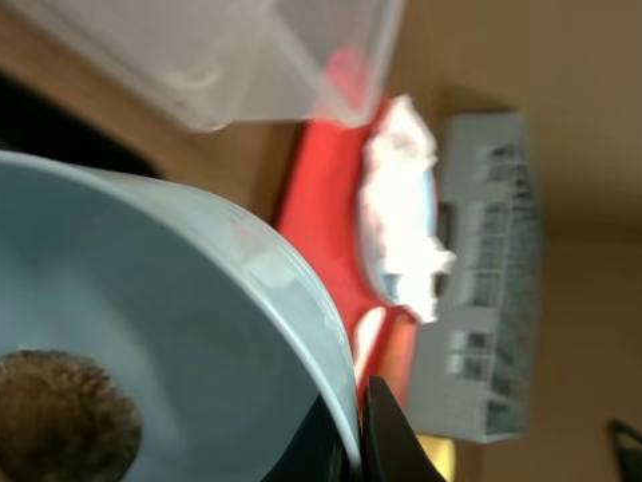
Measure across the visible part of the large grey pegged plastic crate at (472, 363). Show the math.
Real span ≈ 45.7 cm
Edges: (464, 438), (498, 114)
Span in pixels = √((498 - 464)² + (438 - 114)²) = 326 px
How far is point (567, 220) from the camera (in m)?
0.974
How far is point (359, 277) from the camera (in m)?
0.430
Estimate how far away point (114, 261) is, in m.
0.110
